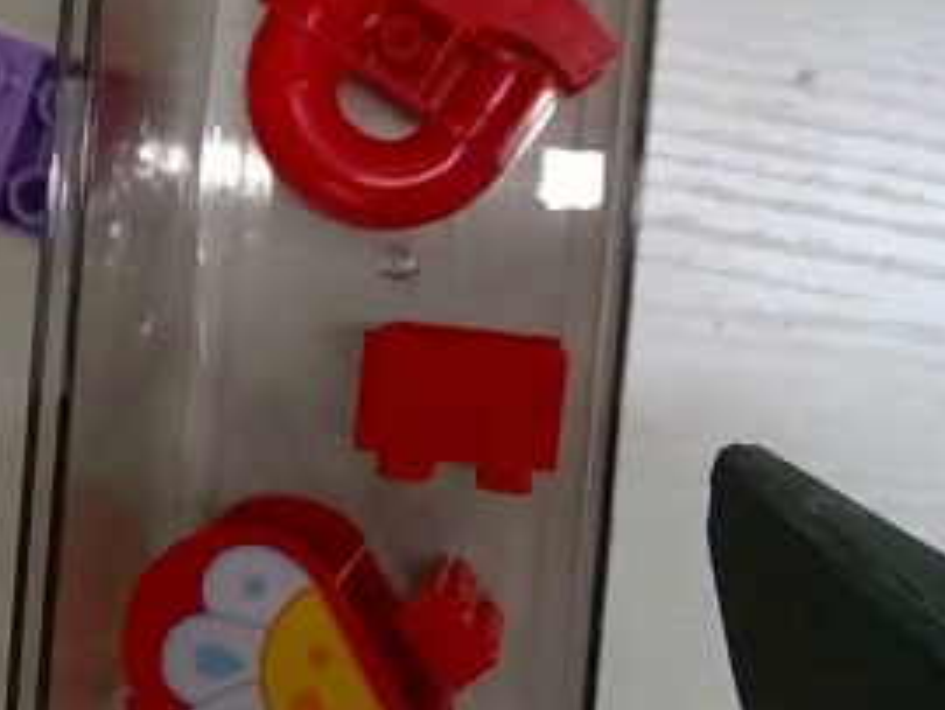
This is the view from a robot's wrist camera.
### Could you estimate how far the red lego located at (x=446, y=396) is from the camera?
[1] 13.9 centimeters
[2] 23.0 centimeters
[2] 23.0 centimeters

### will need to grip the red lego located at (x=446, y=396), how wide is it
2.1 centimeters

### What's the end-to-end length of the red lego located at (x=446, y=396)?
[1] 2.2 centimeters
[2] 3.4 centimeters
[2] 3.4 centimeters

